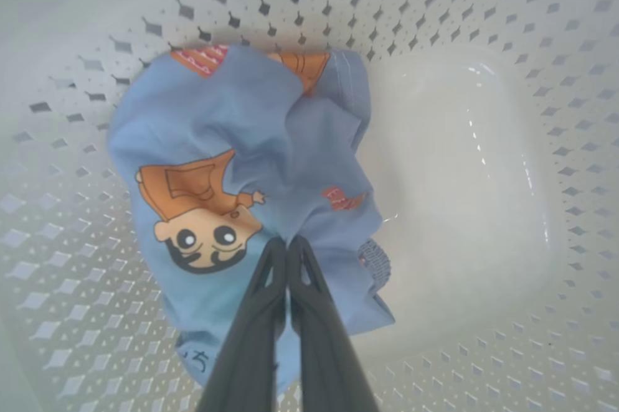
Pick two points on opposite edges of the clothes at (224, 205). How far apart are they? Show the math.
True size: about 9.3 cm
Edges: (137, 234), (358, 163)
Size in the image = sqrt((358 - 137)^2 + (234 - 163)^2) = 232 px
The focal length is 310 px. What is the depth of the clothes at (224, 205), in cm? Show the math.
Distance = focal length * true size / size in the image = 310 * 9.3 / 232 = 12.4 cm
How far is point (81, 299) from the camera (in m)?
0.138
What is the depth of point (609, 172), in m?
0.145
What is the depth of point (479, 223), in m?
0.197
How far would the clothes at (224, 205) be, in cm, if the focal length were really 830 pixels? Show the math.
Distance = focal length * true size / size in the image = 830 * 9.3 / 232 = 33.3 cm
